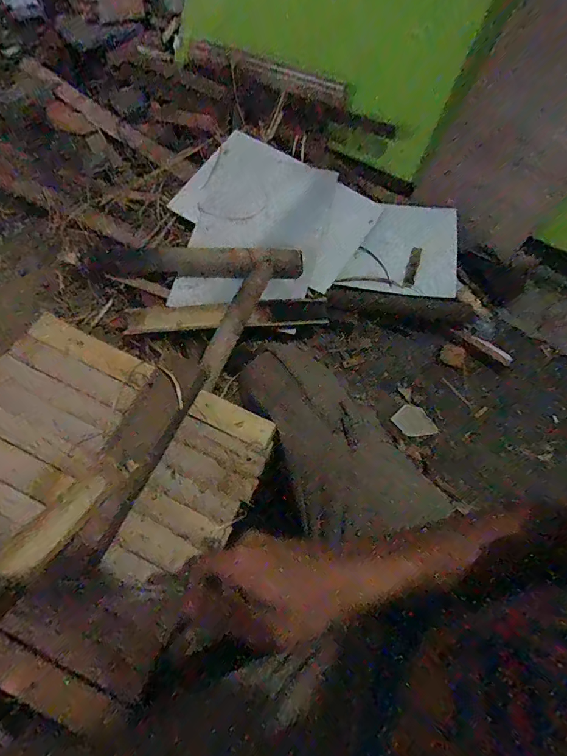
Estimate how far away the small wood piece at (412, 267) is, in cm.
102.0
